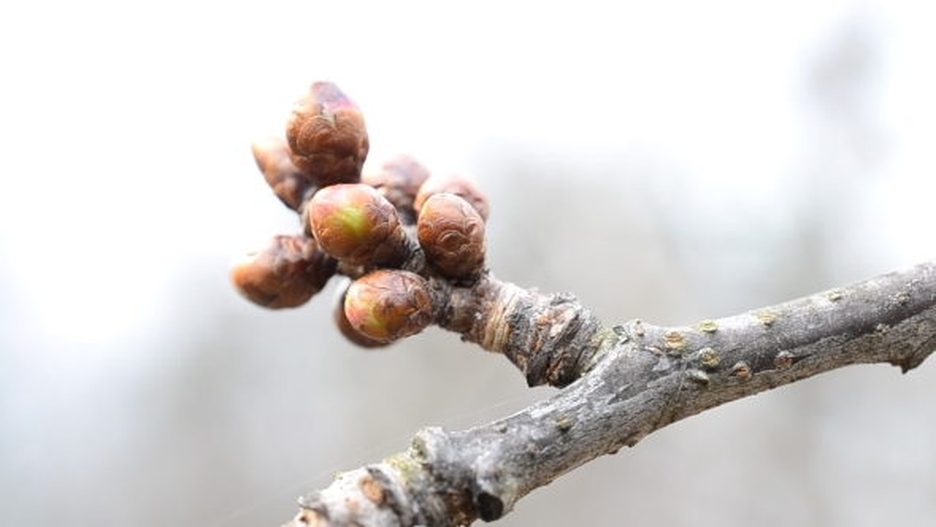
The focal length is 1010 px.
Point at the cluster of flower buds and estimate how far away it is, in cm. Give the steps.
Position in the image: (360, 226)
Endpoints: (262, 140), (443, 305)
Size in pixels = √((443 - 262)² + (305 - 140)²) = 245 px
Actual size ≈ 1.2 cm
Depth = focal length × actual size / size in pixels = 1010 × 1.2 / 245 = 4.9 cm
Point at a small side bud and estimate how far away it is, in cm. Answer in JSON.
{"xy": [283, 272], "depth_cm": 5.6}
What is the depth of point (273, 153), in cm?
5.7
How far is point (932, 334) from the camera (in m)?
0.048
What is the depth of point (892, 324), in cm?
4.7
